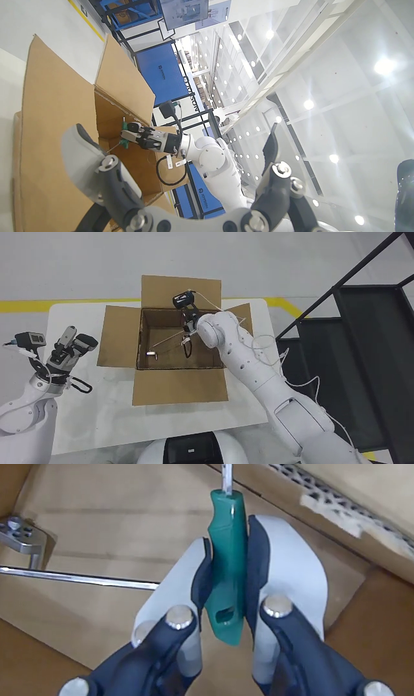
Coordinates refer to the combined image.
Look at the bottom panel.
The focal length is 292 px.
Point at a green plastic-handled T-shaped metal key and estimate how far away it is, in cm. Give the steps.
Pixel: (227, 560)
Edge pixels: (209, 534), (247, 536)
Apparent size = √((247 - 209)² + (536 - 534)²) = 38 px
Actual size ≈ 1.6 cm
Depth = focal length · actual size / apparent size = 292 · 1.6 / 38 = 12.3 cm
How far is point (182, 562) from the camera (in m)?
0.110
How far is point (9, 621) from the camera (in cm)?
26.3
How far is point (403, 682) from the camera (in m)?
0.158
